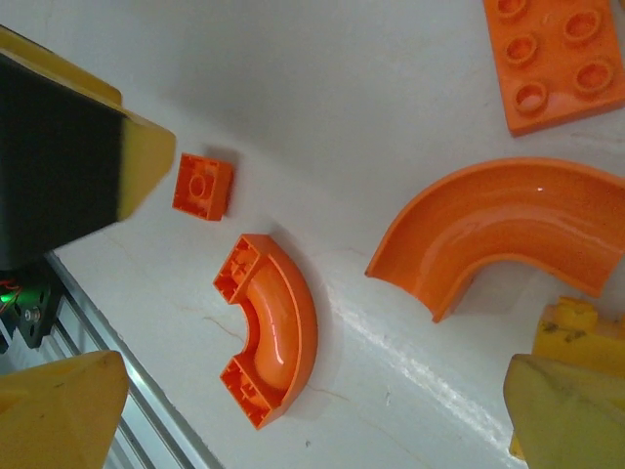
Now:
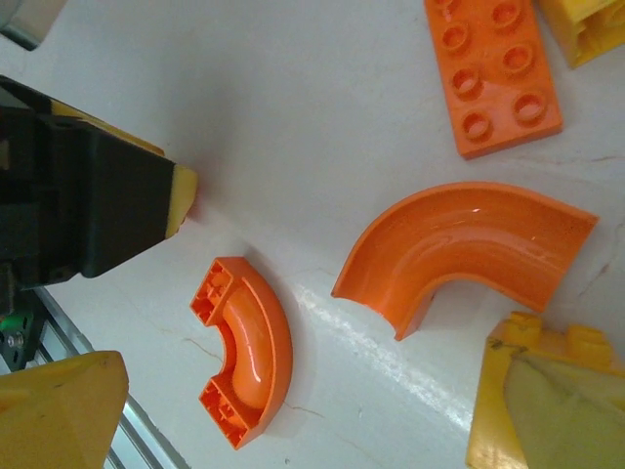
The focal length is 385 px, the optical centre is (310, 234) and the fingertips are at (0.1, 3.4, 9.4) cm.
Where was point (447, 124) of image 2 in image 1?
[497, 97]
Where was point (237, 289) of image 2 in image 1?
[263, 267]
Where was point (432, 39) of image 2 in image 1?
[484, 6]
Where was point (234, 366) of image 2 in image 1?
[257, 346]
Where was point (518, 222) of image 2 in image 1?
[571, 200]
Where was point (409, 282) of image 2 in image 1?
[448, 264]
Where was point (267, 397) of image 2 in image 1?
[290, 378]
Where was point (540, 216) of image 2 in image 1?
[597, 194]
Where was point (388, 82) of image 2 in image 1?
[431, 54]
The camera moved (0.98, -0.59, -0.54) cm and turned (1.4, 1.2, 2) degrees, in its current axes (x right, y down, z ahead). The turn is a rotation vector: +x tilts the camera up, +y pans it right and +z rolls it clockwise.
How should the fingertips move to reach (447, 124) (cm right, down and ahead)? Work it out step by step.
Match in image 1: (497, 97)
Lens distortion: small
Without the rotation = (497, 97) rotated by (-1.4, -1.2, -2) degrees = (481, 103)
Shift in x = 481 − 447 = 34 px
Pixels from centre = 481 − 310 = 171 px
Depth = (focal length × move right − pixels from centre × move ahead) ÷ shift = (385 × 0.98 − 171 × (-0.54)) ÷ 34 = (377.3 − (-92.34)) ÷ 34 = 469.64 ÷ 34 = 13.8 cm
Right of the camera = (x − centre x) × depth ÷ focal length = (447 − 310) × 13.8 ÷ 385 = 4.9 cm
Down from the camera = (y − centre y) × depth ÷ focal length = (124 − 234) × 13.8 ÷ 385 = -3.9 cm
From the fingertips = (right, down, depth) − fingertips = (4.9, -3.9, 13.8) − (0.1, 3.4, 9.4) = (4.8, -7.3, 4.4) cm
Would the fingertips close on that exact spot? no
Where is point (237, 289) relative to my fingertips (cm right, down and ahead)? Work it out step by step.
Match in image 1: (263, 267)
Lens distortion: small
Without the rotation = (263, 267) rotated by (-1.4, -1.2, -2) degrees = (256, 278)
Shift in x = 256 − 237 = 19 px
Pixels from centre = 256 − 310 = -54 px
Depth = (focal length × move right − pixels from centre × move ahead) ÷ shift = (385 × 0.98 − (-54) × (-0.54)) ÷ 19 = (377.3 − 29.16) ÷ 19 = 348.14 ÷ 19 = 18.3 cm
Right of the camera = (x − centre x) × depth ÷ focal length = (237 − 310) × 18.3 ÷ 385 = -3.5 cm
Down from the camera = (y − centre y) × depth ÷ focal length = (289 − 234) × 18.3 ÷ 385 = 2.6 cm
From the fingertips = (right, down, depth) − fingertips = (-3.5, 2.6, 18.3) − (0.1, 3.4, 9.4) = (-3.6, -0.8, 8.9) cm
Would the fingertips close on that exact spot? no
